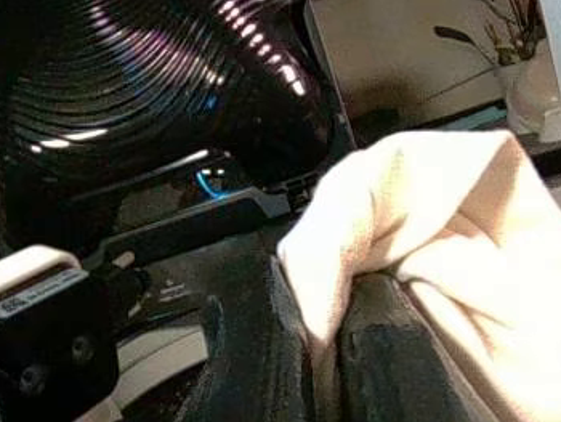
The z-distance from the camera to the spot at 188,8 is 703 mm.
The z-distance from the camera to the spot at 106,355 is 173 mm.
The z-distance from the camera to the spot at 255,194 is 767 mm.
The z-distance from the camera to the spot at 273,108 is 726 mm.
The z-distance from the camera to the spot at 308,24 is 723 mm.
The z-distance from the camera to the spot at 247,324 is 73 mm.
